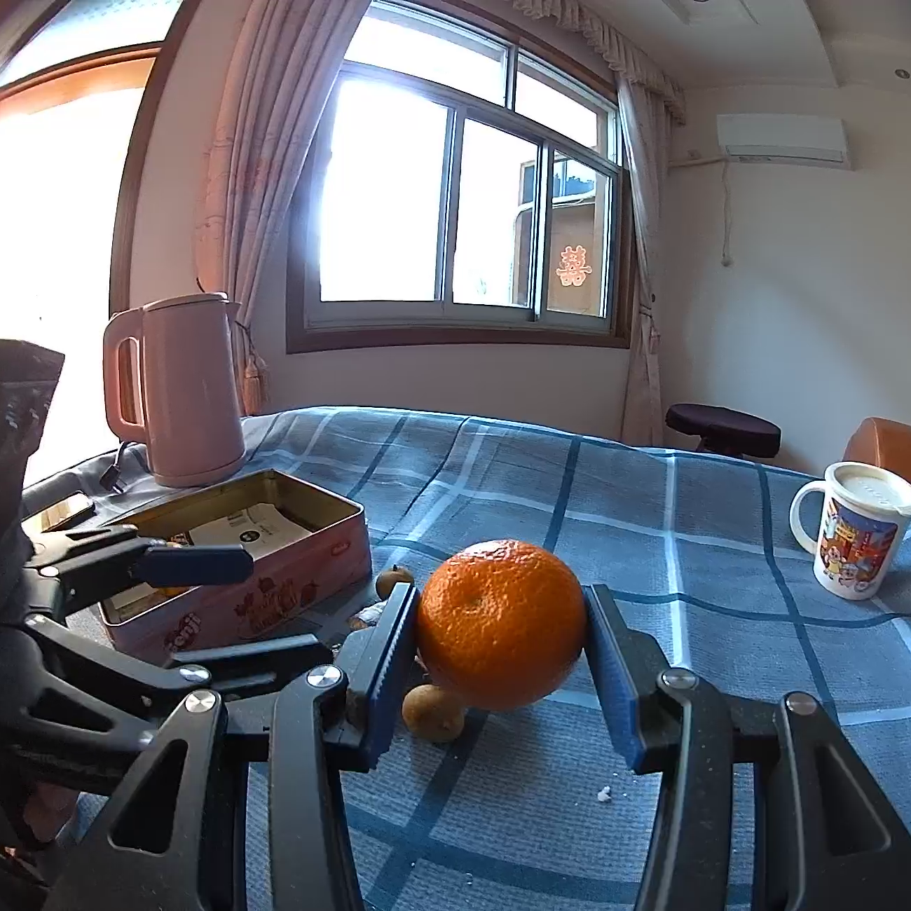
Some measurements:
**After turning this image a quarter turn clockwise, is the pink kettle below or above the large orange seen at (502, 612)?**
above

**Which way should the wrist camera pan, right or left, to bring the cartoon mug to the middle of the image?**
right

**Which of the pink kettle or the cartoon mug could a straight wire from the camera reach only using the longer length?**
the pink kettle

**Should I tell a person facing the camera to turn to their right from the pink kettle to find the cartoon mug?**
no

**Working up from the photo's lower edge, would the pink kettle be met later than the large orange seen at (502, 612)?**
yes

